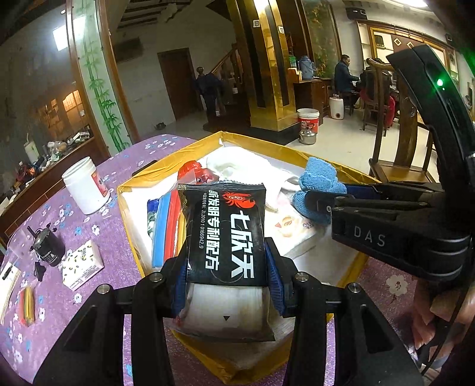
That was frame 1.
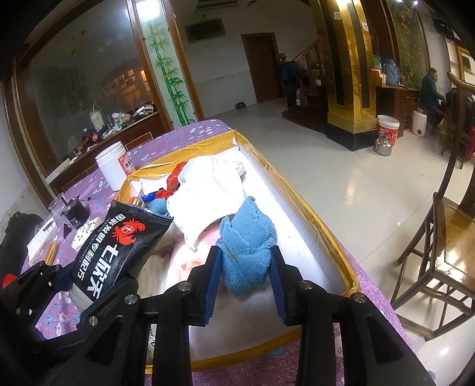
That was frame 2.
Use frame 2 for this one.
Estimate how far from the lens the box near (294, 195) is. I'd say 151 millimeters.
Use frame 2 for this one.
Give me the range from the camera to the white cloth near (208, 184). Depth: 173 millimeters.
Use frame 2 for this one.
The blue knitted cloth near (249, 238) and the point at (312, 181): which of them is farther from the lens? the point at (312, 181)
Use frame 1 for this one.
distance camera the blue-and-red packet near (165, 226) Maybe 174 millimeters.
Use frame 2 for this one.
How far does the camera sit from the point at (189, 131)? It's 617 millimeters away.
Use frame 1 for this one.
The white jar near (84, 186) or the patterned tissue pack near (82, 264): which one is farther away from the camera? The white jar, by depth.
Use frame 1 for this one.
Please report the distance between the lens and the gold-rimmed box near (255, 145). 298 millimeters from the camera.
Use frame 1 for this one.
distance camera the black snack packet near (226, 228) It's 108 millimeters away.
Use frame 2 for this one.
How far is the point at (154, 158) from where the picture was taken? Roughly 489 millimeters.
